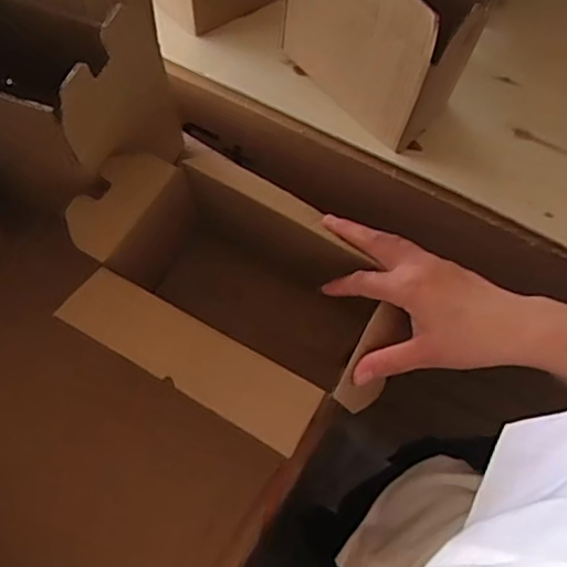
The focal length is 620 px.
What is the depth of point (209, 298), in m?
0.43
